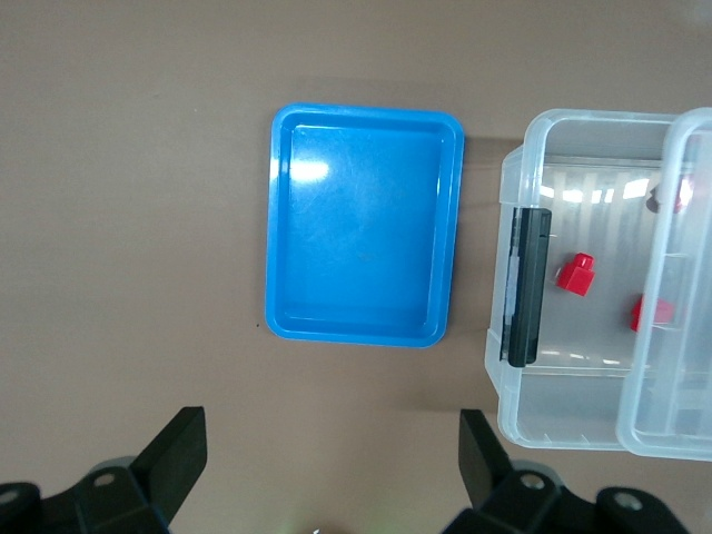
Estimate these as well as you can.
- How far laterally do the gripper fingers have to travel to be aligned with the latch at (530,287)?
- right 196 millimetres
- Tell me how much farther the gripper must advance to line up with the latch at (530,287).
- approximately 308 millimetres
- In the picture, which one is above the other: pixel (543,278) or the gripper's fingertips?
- pixel (543,278)
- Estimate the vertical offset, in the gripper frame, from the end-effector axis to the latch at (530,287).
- up 18 millimetres
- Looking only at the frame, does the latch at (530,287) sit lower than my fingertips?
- no
